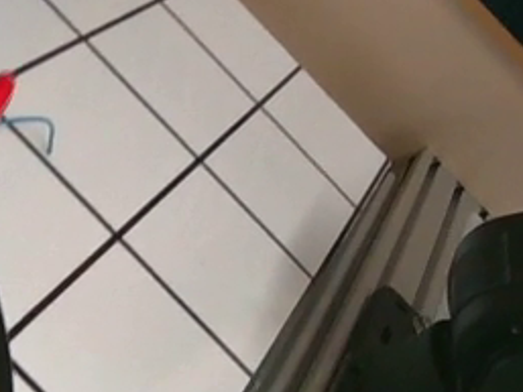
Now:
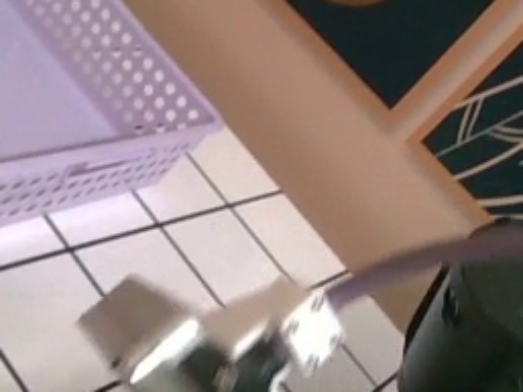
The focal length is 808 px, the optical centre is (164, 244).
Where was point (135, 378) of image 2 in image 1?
moved
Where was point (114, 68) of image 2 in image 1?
out of view
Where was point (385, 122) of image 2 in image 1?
out of view
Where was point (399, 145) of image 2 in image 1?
out of view
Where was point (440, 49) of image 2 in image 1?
out of view
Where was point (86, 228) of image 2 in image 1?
out of view
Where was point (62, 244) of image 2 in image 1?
out of view
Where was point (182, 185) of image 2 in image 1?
out of view
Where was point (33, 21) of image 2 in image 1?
out of view
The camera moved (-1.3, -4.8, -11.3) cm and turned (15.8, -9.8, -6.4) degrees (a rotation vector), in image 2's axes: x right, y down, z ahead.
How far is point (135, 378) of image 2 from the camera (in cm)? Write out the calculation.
Match in image 1: it moved, so can't triangulate
Depth ~ 21.3 cm
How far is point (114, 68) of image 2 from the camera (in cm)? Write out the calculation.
Match in image 1: out of view, so can't triangulate
Depth ~ 67.2 cm
